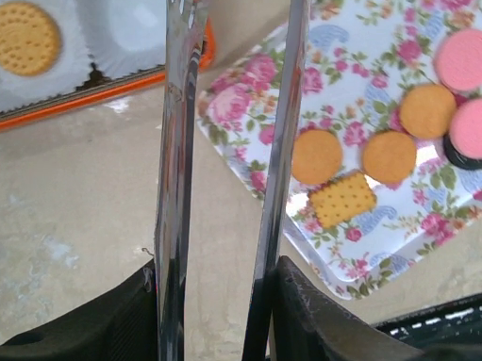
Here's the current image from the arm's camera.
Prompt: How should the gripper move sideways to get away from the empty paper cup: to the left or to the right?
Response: right

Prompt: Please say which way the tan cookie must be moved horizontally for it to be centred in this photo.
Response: right

